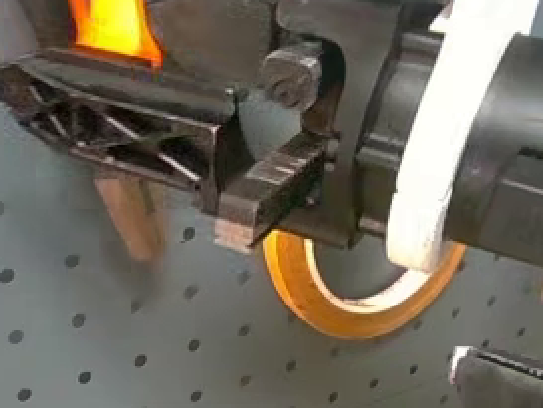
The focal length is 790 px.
Estimate how far the spot at pixel (148, 136) lies from the spot at pixel (26, 225) in the physical scene.
0.092 m.
Can you tell me which is farther away, the spot at pixel (26, 225) or the spot at pixel (148, 136)?
The spot at pixel (26, 225).
Which is the more faraway one, the spot at pixel (436, 319) or the spot at pixel (172, 331)?
The spot at pixel (436, 319).
What's the depth of the spot at pixel (317, 202) in this frame?
0.182 m.
Let me know the depth of the spot at pixel (374, 114).
0.171 m.
Camera-to-spot at pixel (416, 74) range?
0.168 m.
